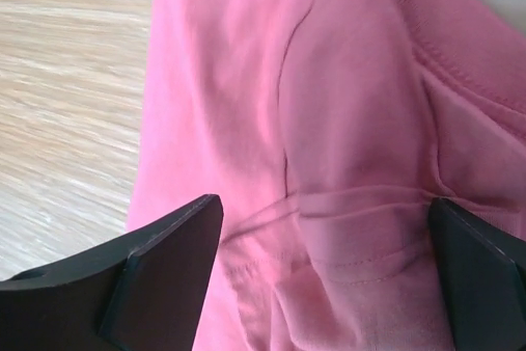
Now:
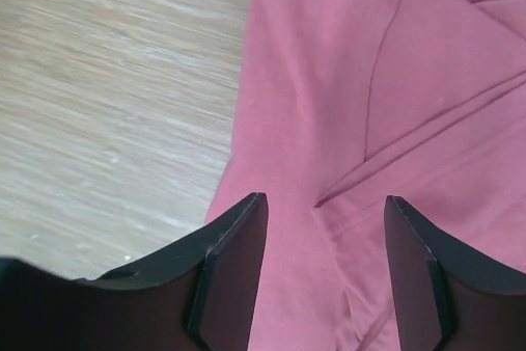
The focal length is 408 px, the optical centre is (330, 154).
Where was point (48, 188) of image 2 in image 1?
[18, 244]
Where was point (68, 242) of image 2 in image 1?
hidden
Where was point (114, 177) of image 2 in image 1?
[52, 234]
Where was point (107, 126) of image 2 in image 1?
[34, 188]
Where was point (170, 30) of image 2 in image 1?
[46, 92]
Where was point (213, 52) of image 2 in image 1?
[80, 109]
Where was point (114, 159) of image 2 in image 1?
[47, 218]
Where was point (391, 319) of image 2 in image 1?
out of view
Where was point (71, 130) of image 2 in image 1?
[15, 193]
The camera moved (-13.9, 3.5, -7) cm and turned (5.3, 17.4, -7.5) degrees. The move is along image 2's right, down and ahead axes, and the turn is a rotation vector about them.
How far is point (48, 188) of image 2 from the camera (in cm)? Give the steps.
Same point in image 1: (18, 244)
Lens distortion: small
With the camera's turn undone = (18, 244) rotated by (-5.3, -17.4, 7.5) degrees = (-281, 259)
Parallax in x = -281 - 48 = -329 px
Pixels from centre = -281 - 330 = -611 px
Depth = (focal length * move right - pixels from centre * move ahead) / parallax = (408 * (-13.9) - (-611) * (-7)) / (-329) = (-5671.2 - 4277) / (-329) = -9948.2 / (-329) = 30.2 cm
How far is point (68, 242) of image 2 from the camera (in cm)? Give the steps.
Same point in image 1: hidden, so can't triangulate
Depth ≈ 30.0 cm
